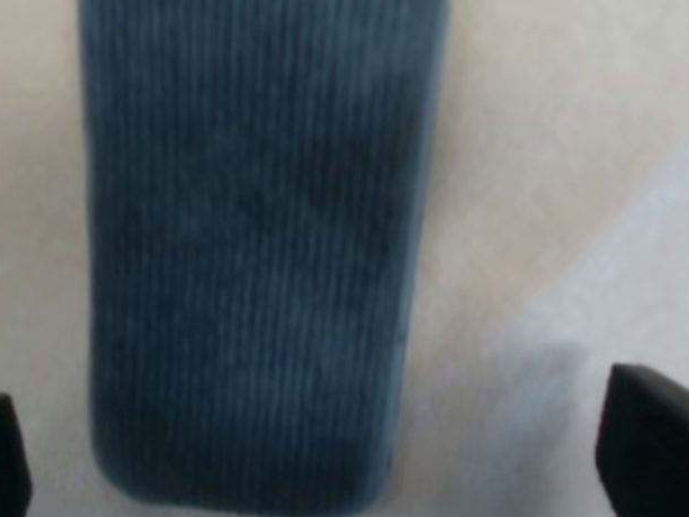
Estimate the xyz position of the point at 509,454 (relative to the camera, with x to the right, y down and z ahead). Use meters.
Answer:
(0.033, 0.039, 0.136)

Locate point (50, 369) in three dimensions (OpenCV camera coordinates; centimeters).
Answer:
(-6.0, 2.3, 14.1)

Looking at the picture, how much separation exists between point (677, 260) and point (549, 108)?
0.036 m

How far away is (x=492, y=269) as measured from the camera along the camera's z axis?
4.95 inches

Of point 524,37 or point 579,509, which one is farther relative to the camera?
point 579,509

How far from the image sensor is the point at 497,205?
122 millimetres

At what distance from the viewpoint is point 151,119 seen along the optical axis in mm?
107

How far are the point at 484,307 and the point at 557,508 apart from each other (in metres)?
0.045

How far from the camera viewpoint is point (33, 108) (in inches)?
4.97

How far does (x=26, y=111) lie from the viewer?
4.98 inches

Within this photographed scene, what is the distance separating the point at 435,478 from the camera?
0.456 ft

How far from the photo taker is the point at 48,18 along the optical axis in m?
0.121

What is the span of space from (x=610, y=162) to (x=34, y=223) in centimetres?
10.6

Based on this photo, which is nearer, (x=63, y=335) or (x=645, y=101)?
(x=645, y=101)

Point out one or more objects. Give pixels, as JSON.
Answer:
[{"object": "eraser", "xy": [255, 239]}]

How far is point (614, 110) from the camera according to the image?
116 mm
